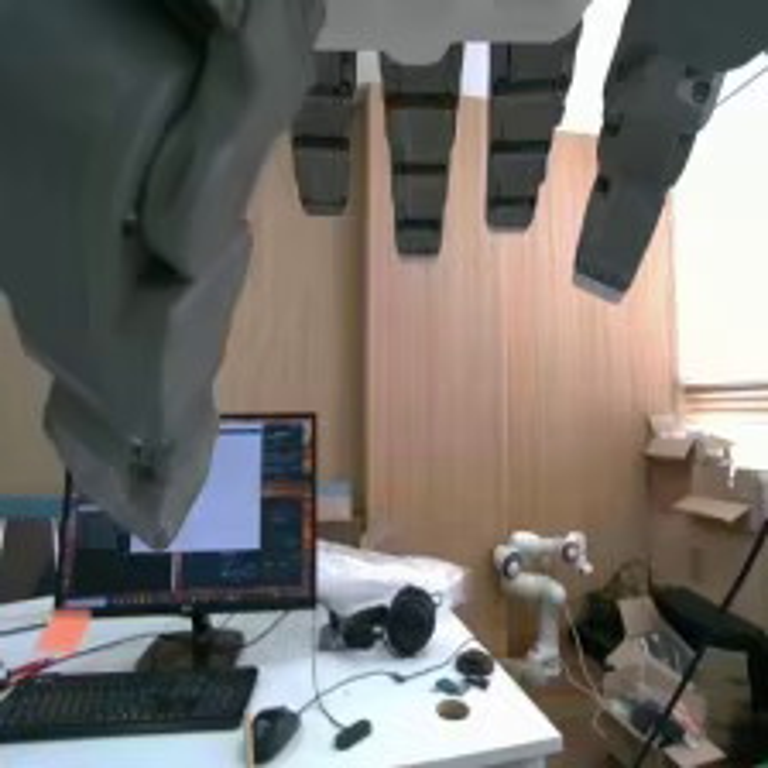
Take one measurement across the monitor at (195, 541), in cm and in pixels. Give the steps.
Physical size ≈ 52.6 cm
Edges: (63, 541), (313, 541)
Size in the image = 313 − 63 = 250 px
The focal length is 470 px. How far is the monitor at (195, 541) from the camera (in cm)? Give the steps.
Depth = focal length × physical size / size in the image = 470 × 52.6 / 250 = 98.9 cm
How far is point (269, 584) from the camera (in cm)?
100.7
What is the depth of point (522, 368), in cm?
290.8
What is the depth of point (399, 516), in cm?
257.6
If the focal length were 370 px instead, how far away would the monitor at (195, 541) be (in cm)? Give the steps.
Depth = focal length × physical size / size in the image = 370 × 52.6 / 250 = 77.8 cm
